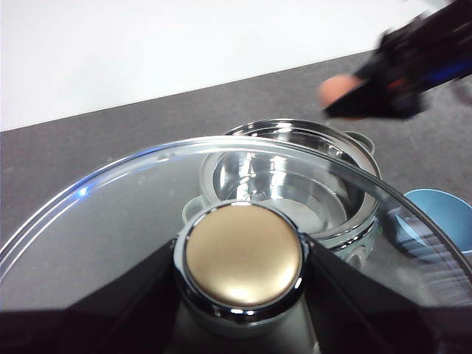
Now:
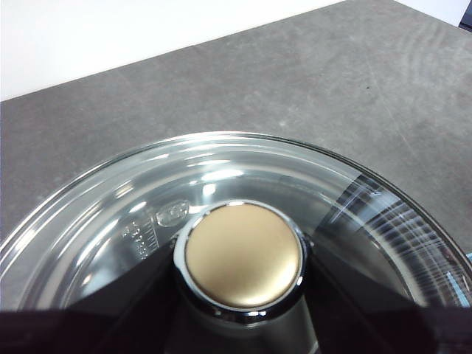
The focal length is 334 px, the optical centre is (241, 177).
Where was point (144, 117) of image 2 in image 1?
[238, 113]
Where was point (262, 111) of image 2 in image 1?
[315, 115]
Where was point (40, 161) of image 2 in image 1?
[179, 131]
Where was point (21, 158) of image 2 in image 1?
[169, 129]
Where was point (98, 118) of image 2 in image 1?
[211, 111]
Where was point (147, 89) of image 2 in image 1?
[241, 97]
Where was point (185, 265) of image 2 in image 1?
moved
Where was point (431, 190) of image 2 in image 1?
[420, 169]
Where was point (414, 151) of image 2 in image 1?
[416, 146]
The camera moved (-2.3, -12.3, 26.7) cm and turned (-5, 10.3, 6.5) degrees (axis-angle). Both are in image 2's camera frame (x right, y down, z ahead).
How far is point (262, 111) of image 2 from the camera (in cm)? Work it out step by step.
Match in image 1: (315, 115)
Lens distortion: small
Without the rotation = (315, 115) rotated by (5, -10.3, -6.5) degrees = (246, 81)
Disparity in y = 81 - 111 = -30 px
Pixels from centre = 81 - 177 = -96 px
Depth = (focal length * move down - pixels from centre * move ahead) / disparity = (334 * (-12.3) - (-96) * 26.7) / (-30) = (-4108.2 - (-2563.2)) / (-30) = -1545 / (-30) = 51.5 cm
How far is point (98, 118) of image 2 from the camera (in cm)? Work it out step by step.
Match in image 1: (211, 111)
Lens distortion: small
Without the rotation = (211, 111) rotated by (5, -10.3, -6.5) degrees = (138, 85)
Disparity in x = 138 - 98 = 40 px
Pixels from centre = 138 - 241 = -103 px
Depth = (focal length * move right - pixels from centre * move ahead) / disparity = (334 * (-2.3) - (-103) * 26.7) / 40 = (-768.2 - (-2750.1)) / 40 = 1981.9 / 40 = 49.5 cm
